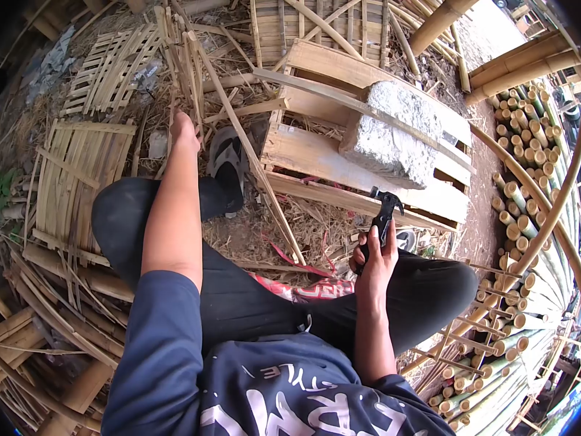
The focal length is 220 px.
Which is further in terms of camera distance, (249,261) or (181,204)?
(249,261)

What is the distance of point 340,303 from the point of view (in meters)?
0.45

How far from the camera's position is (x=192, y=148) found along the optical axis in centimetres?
37.4

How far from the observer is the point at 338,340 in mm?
388

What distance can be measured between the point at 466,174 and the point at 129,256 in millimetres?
818

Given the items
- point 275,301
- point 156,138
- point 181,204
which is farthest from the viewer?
point 156,138

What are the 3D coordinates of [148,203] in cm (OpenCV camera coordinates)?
(-21.7, -2.4, 29.1)

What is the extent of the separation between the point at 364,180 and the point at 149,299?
0.44 metres

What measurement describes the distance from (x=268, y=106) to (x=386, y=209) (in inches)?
11.04

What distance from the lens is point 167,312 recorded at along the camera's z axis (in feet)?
0.61

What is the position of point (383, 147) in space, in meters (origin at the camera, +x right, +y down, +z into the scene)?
(0.168, -0.129, 0.366)

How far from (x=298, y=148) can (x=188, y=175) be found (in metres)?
0.22

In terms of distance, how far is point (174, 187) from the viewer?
11.96 inches

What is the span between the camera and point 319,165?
438 mm

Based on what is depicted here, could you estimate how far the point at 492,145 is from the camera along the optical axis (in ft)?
2.71

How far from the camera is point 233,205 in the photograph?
2.194ft

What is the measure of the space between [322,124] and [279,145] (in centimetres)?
43.2

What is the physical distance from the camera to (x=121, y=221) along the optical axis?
0.840ft

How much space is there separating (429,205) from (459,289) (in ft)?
0.77

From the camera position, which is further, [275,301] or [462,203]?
[462,203]

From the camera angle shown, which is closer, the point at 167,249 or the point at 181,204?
the point at 167,249

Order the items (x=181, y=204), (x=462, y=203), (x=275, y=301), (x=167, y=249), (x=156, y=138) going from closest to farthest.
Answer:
(x=167, y=249)
(x=181, y=204)
(x=275, y=301)
(x=462, y=203)
(x=156, y=138)

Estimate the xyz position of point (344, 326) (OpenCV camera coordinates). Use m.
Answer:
(0.111, 0.221, 0.408)
